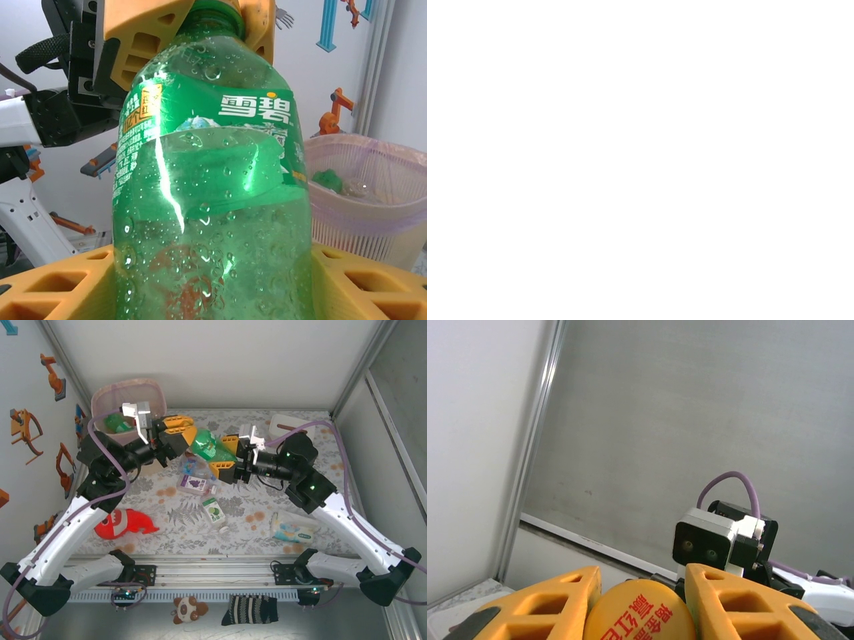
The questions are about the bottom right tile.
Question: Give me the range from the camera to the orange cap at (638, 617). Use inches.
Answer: 2.7 inches

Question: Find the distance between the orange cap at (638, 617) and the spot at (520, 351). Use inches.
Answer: 35.6 inches

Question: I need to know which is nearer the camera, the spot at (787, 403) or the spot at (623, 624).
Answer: the spot at (623, 624)

